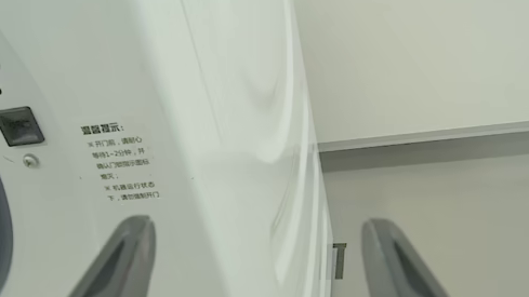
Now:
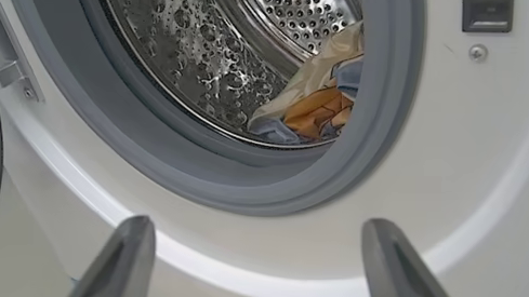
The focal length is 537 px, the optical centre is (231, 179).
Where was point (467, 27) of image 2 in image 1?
[12, 142]
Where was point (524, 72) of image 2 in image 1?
[65, 171]
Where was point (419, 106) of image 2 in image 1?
[13, 208]
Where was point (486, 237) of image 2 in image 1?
out of view
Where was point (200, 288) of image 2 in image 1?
out of view
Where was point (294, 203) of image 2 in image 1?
out of view
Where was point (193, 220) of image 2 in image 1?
out of view
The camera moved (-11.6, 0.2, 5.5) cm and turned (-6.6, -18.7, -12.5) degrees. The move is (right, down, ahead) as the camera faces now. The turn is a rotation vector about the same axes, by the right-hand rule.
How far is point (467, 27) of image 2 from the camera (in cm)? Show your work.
In image 1: (12, 142)
Lens distortion: small
Corrected for the turn = (12, 142) rotated by (6.6, 18.7, 12.5) degrees = (214, 58)
Shift in x = 214 − 467 = -253 px
Pixels from centre = 214 − 231 = -17 px
Depth = (focal length × move right − pixels from centre × move ahead) / shift = (537 × (-11.6) − (-17) × 5.5) / (-253) = (-6229.2 − (-93.5)) / (-253) = -6135.7 / (-253) = 24.3 cm
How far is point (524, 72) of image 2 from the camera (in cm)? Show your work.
In image 1: (65, 171)
Lens distortion: small
Corrected for the turn = (65, 171) rotated by (6.6, 18.7, 12.5) degrees = (255, 94)
Shift in x = 255 − 524 = -269 px
Pixels from centre = 255 − 231 = 24 px
Depth = (focal length × move right − pixels from centre × move ahead) / shift = (537 × (-11.6) − 24 × 5.5) / (-269) = (-6229.2 − 132) / (-269) = -6361.2 / (-269) = 23.6 cm
